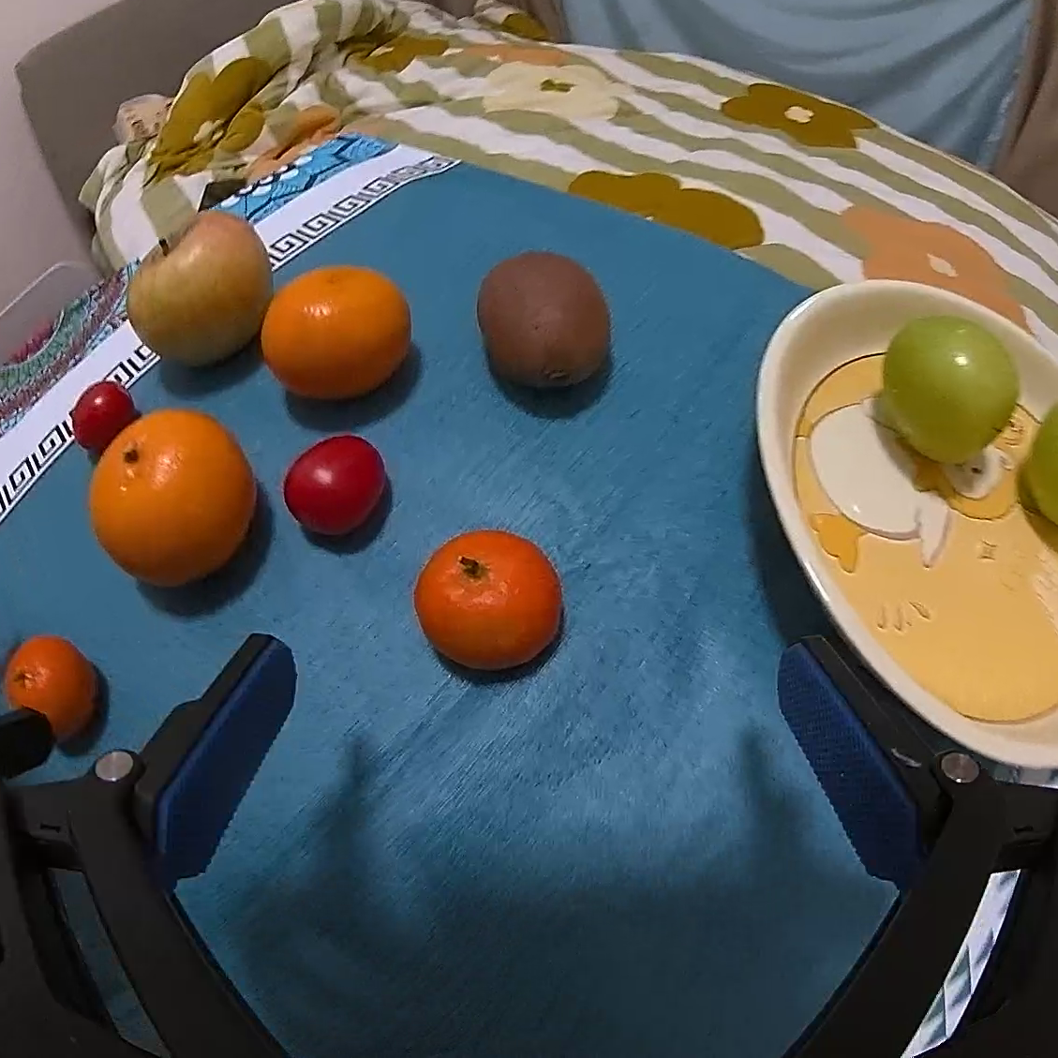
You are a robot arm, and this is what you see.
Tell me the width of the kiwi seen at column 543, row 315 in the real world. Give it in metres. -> approximately 0.046 metres
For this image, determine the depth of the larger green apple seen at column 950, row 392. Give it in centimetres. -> approximately 15.5 centimetres
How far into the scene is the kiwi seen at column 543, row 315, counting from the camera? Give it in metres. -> approximately 0.195 metres
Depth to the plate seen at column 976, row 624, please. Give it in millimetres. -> approximately 147 millimetres
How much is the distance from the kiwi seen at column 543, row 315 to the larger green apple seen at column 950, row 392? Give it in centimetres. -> approximately 14.6 centimetres
